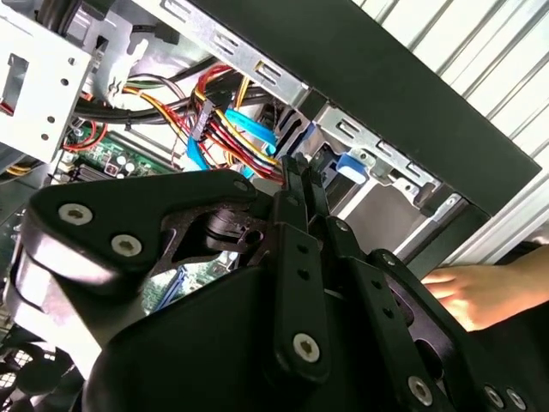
> Could you check if the surface at <85, 359> is closer to the camera than 9.1 cm?
Yes
> The surface at <515, 297> or the surface at <417, 248>, farther from camera?
surface at <515, 297>
> If I'm looking through this camera, how far away is the surface at <324, 23> in cm? Roughly is fine. Just the number.
14
> Tell me which of the surface at <425, 73> and the surface at <510, 245> is more distant from the lens.
surface at <510, 245>
> What depth would a depth sensor at the camera report for the surface at <533, 189> in cm? Roughly is fine. Just the number.
40
> Distance from the surface at <515, 297> to the surface at <510, 245> in cm? Roughly is fine. Just the number.
7
> How far apart are the surface at <533, 189> and the surface at <85, 359> in real space, point to point in cm? Roughly is fine. Just the number.
49
